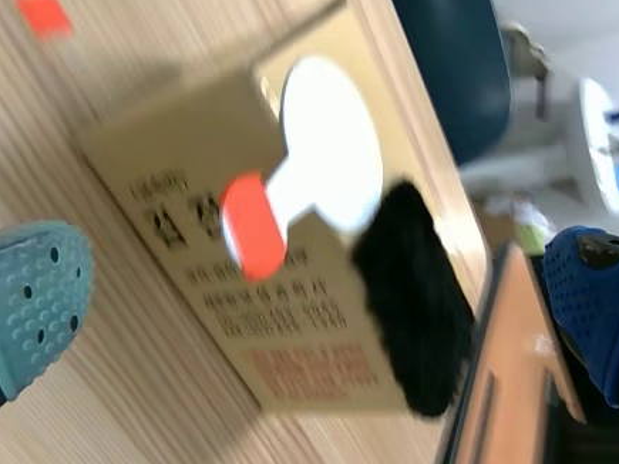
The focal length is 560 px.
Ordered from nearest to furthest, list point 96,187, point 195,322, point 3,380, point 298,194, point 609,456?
point 3,380 → point 298,194 → point 96,187 → point 195,322 → point 609,456

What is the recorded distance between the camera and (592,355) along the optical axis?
0.308ft

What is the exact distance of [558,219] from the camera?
2321 mm

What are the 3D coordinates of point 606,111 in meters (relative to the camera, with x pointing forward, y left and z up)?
(2.282, -1.284, 0.523)

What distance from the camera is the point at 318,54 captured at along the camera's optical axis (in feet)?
0.737

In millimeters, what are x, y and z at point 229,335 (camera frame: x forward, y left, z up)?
(281, 39, -51)

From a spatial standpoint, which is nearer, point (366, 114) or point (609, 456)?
point (366, 114)

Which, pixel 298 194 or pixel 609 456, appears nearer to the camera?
pixel 298 194

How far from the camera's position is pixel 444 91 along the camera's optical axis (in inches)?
24.23

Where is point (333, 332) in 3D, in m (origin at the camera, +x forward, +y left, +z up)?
(0.247, -0.011, -0.044)

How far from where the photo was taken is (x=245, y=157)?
0.689ft

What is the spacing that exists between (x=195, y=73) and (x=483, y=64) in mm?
464

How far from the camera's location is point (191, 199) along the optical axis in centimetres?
23.6

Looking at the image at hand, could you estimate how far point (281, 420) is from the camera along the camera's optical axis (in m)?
0.323

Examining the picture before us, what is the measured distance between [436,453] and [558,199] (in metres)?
2.095

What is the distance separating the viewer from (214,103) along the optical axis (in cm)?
20.2

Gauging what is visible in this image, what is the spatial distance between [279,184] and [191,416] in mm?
144

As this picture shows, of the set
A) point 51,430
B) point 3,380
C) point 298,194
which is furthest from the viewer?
point 51,430

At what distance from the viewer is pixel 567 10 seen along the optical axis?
213.9 centimetres

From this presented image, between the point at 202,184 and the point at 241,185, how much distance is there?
0.198 ft

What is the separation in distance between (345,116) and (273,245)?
0.079m

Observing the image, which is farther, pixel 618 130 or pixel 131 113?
pixel 618 130

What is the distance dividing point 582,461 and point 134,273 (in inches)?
28.98
